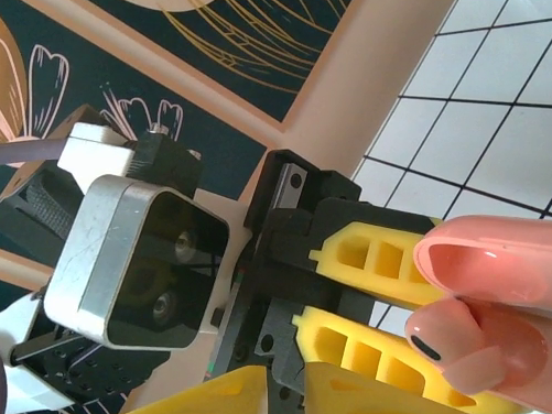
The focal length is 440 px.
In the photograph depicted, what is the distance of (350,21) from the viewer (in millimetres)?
676

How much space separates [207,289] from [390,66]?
0.67 m

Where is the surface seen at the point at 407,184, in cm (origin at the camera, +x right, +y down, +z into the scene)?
(16.4, -2.8, 54.6)

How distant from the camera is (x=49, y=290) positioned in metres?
0.10

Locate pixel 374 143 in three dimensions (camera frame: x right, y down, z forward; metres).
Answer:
(0.145, -0.093, 0.649)

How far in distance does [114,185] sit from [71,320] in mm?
34

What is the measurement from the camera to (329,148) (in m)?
0.72

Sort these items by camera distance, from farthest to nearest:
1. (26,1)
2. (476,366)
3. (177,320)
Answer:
1. (26,1)
2. (177,320)
3. (476,366)

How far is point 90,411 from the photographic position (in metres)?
0.69

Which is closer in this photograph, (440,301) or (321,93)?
(440,301)

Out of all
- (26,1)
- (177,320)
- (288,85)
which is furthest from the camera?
(288,85)

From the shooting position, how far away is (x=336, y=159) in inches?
28.50

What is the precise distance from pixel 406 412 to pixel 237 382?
3.0 centimetres

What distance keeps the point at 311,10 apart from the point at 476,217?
0.63 m

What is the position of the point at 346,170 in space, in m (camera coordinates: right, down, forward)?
(0.109, -0.057, 0.679)

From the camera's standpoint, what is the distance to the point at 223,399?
0.237 feet

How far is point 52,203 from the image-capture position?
0.17 metres

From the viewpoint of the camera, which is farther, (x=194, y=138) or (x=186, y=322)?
(x=194, y=138)

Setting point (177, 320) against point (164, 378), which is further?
point (164, 378)

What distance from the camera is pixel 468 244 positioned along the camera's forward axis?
0.302 ft

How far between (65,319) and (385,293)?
8.4cm

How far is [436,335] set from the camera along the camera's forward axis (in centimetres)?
9.4

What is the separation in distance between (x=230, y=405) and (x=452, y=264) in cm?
6.0
